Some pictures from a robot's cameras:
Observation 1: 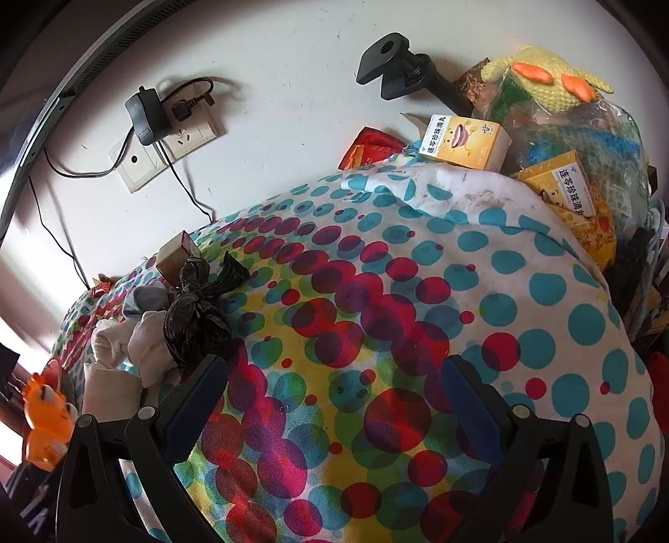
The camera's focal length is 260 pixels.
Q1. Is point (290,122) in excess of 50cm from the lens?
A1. no

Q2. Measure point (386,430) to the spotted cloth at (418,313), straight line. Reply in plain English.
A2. Between point (386,430) and the spotted cloth at (418,313), the distance is 7.3cm.

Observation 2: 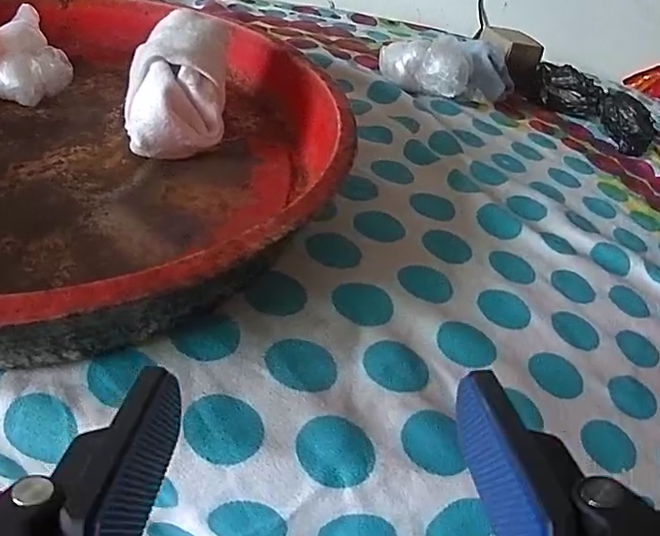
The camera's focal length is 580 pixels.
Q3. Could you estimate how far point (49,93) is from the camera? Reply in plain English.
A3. Point (49,93) is at a depth of 29.8cm.

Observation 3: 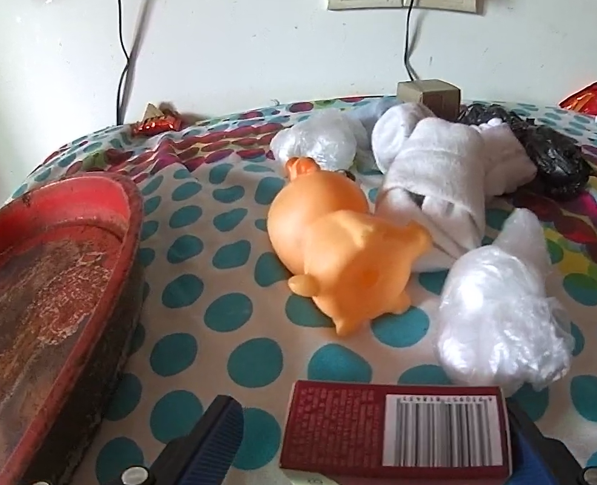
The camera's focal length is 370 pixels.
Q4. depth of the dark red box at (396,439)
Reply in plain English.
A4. The distance between the camera and the dark red box at (396,439) comes out to 8.6cm.

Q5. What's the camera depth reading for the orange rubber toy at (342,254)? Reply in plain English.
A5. The scene depth at the orange rubber toy at (342,254) is 13.0cm.

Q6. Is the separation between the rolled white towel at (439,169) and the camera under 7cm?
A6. no

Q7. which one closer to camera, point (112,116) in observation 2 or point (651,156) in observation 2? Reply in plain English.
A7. Of point (651,156) in observation 2 and point (112,116) in observation 2, the one nearer the lens is point (112,116) in observation 2.

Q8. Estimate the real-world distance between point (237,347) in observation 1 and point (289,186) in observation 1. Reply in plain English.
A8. A straight line from point (237,347) in observation 1 to point (289,186) in observation 1 would be 25.6cm long.

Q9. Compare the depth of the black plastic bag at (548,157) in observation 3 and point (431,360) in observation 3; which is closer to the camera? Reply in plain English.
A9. Comparing the black plastic bag at (548,157) in observation 3 with point (431,360) in observation 3, the nearer to the camera is point (431,360) in observation 3.

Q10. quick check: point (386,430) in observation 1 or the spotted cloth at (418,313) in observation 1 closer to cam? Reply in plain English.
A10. For point (386,430) in observation 1 versus the spotted cloth at (418,313) in observation 1, closer to the camera is point (386,430) in observation 1.

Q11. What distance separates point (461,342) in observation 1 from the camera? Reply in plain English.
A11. From where the picture was taken, point (461,342) in observation 1 is about 13.0cm away.

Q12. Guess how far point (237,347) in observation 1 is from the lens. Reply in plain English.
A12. Point (237,347) in observation 1 appears at a camera distance of 17.8cm.

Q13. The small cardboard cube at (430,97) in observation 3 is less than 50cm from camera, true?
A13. yes

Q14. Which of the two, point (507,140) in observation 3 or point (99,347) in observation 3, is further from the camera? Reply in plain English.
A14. Of point (507,140) in observation 3 and point (99,347) in observation 3, the one with the larger depth is point (507,140) in observation 3.

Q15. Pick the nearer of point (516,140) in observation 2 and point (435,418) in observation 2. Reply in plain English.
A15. Between point (516,140) in observation 2 and point (435,418) in observation 2, the one more in the foreground is point (435,418) in observation 2.

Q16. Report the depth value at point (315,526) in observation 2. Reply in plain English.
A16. Judging by eye, point (315,526) in observation 2 is 17.1cm from the camera.

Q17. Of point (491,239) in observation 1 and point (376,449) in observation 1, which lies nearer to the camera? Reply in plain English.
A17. Weighing point (491,239) in observation 1 against point (376,449) in observation 1 for camera distance, the nearer is point (376,449) in observation 1.

